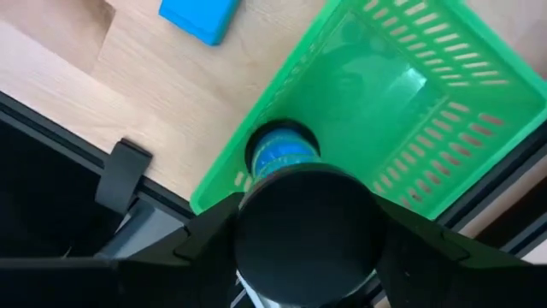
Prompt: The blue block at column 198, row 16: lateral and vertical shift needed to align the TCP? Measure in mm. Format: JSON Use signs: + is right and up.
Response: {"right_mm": -54, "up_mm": 74}

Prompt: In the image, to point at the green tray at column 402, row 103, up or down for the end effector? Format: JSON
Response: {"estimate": "up"}

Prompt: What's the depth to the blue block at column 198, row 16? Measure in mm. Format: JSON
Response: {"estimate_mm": 158}

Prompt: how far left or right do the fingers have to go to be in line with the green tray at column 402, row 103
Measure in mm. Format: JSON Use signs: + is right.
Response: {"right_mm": 76}

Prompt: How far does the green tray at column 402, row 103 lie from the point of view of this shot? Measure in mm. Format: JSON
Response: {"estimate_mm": 187}

